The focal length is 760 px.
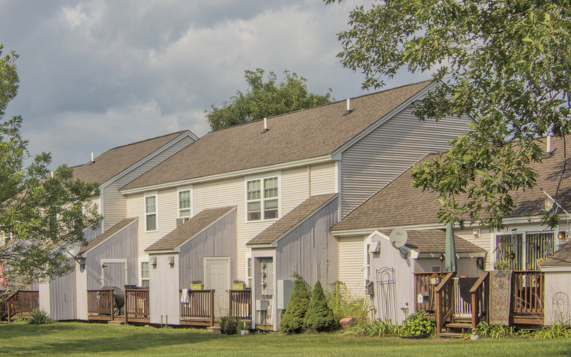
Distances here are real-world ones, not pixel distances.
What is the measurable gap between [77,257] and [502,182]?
1530cm

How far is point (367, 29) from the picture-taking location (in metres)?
19.4

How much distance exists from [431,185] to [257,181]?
13.3 metres

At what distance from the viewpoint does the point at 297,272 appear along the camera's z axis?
23106mm

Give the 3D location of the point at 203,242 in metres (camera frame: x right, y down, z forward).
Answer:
(-2.82, 2.22, 26.38)

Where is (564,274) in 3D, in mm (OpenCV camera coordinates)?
(6129, 2124, 16883)

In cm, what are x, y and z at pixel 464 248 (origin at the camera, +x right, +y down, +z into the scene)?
(474, 187, 2035)

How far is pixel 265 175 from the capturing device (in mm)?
26486

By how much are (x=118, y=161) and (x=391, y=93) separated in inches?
577

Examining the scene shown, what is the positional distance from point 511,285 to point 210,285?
11657 millimetres

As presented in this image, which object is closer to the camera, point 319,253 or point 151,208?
point 319,253

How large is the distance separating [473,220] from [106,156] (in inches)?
1092

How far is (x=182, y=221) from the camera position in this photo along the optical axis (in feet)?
98.0

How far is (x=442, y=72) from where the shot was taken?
15442 millimetres

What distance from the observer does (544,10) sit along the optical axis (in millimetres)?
12078

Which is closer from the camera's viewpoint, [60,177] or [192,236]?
[60,177]

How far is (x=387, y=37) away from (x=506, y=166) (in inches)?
274

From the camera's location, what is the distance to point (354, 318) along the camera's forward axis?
2186cm

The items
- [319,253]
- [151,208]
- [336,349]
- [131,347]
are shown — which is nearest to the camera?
[336,349]

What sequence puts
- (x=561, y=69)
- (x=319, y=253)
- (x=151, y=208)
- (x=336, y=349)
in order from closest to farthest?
(x=561, y=69) → (x=336, y=349) → (x=319, y=253) → (x=151, y=208)

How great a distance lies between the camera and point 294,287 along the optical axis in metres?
22.4

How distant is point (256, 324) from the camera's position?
23653 millimetres

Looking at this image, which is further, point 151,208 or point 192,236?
point 151,208
